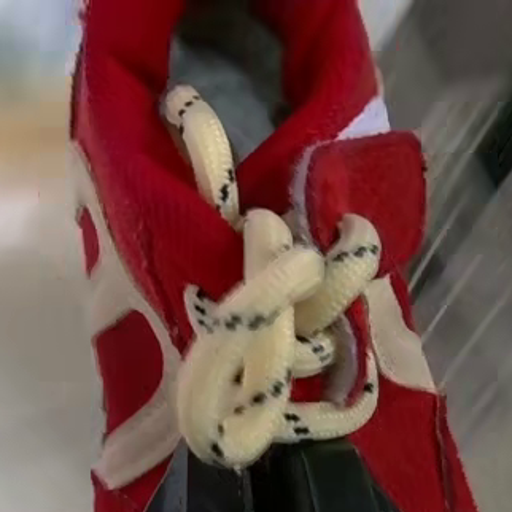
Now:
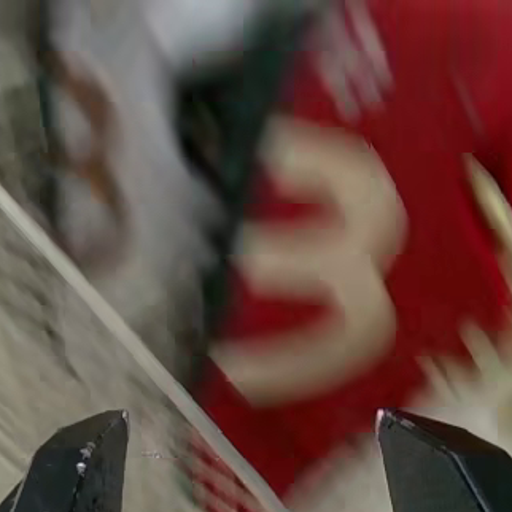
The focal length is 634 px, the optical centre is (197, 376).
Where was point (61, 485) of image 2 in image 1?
on the gripper
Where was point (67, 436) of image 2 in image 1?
on the gripper
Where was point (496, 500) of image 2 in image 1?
on the gripper
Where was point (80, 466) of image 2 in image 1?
on the gripper
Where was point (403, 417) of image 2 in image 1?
on the gripper
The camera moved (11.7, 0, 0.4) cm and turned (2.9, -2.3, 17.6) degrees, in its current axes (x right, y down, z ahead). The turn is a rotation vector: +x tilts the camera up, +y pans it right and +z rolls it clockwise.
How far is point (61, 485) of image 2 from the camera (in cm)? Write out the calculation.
Match in image 1: it moves with the camera, so can't triangulate
Estimated depth ≈ 7.2 cm
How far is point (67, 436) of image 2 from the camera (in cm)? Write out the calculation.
Match in image 1: it moves with the camera, so can't triangulate
Estimated depth ≈ 8.3 cm
